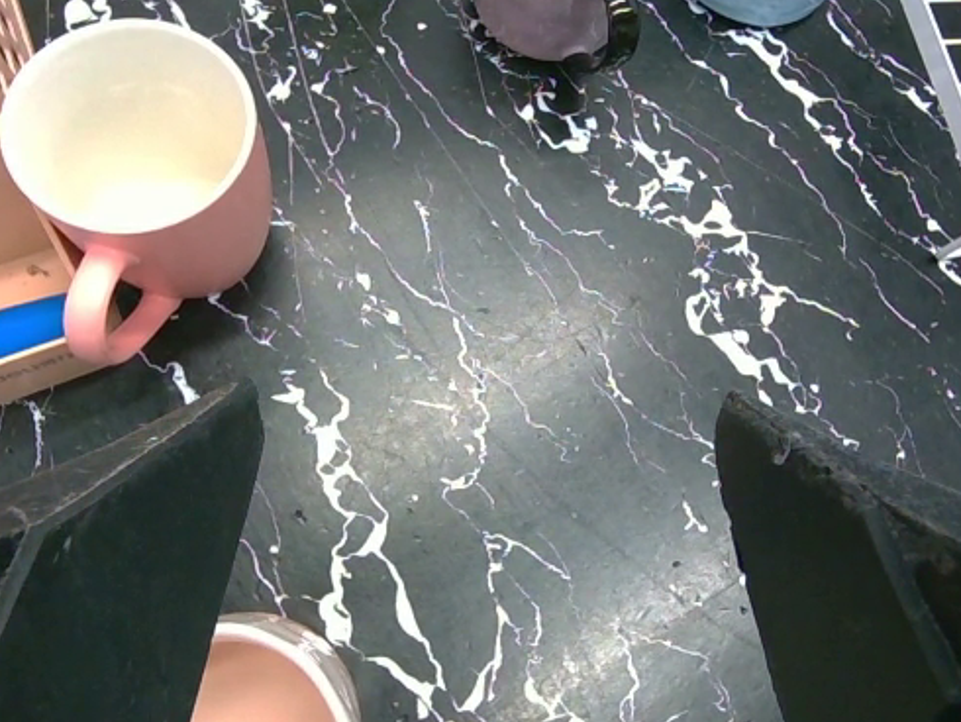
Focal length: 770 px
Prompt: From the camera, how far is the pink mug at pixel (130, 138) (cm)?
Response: I'd estimate 30.1 cm.

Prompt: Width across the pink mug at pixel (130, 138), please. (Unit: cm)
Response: My estimate is 7.2 cm.

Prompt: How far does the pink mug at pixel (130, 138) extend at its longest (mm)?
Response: About 105 mm, I think.

